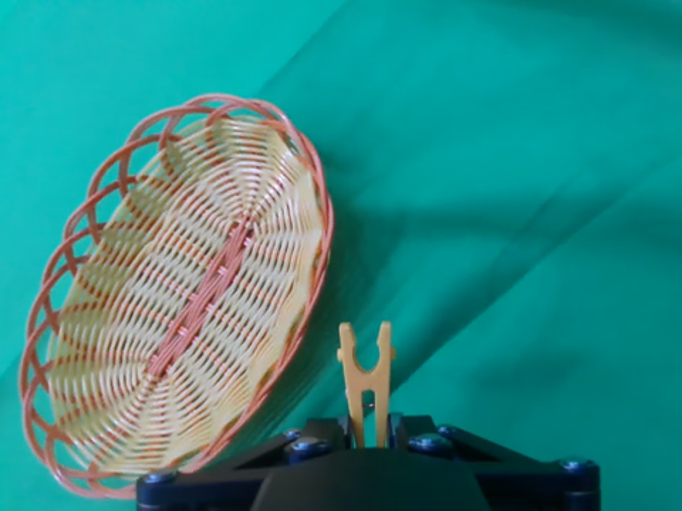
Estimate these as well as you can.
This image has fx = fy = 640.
The spot at pixel <0, 233> farther than the spot at pixel <351, 293> by? No need to be exact. Spell it out. -> ten centimetres
closest to cam between the spot at pixel <168, 281> and the spot at pixel <621, 318>? -> the spot at pixel <621, 318>
Which of the spot at pixel <257, 92> and the spot at pixel <7, 66> is at the front, depth-wise? -> the spot at pixel <257, 92>
Depth to the spot at pixel <671, 186>, please. No need to be exact. Spell it out. -> twenty-eight centimetres
Report the point-to-point distance between the spot at pixel <168, 281> and the spot at pixel <621, 318>. No need to be exact. Spell it out. -> twenty-four centimetres
